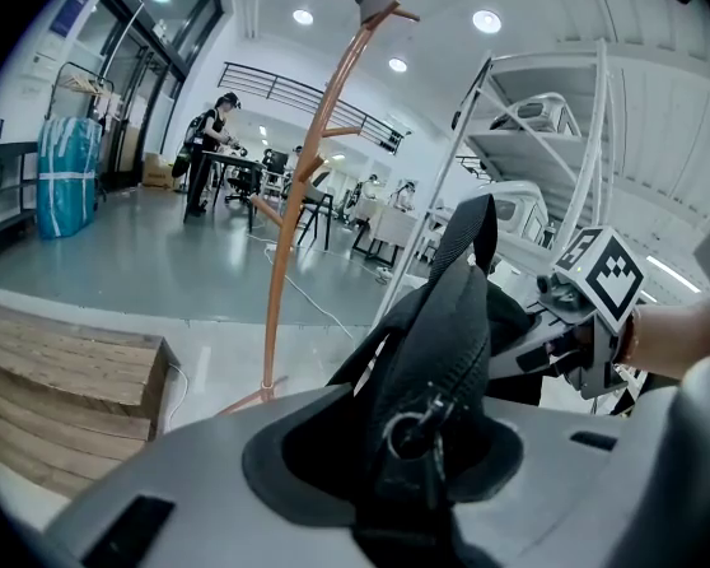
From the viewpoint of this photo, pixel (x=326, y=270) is 5.5 feet away.
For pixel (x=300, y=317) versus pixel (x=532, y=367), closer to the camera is pixel (x=532, y=367).
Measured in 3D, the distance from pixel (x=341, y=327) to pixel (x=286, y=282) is 1.7 feet.
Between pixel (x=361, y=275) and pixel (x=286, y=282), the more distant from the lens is pixel (x=361, y=275).
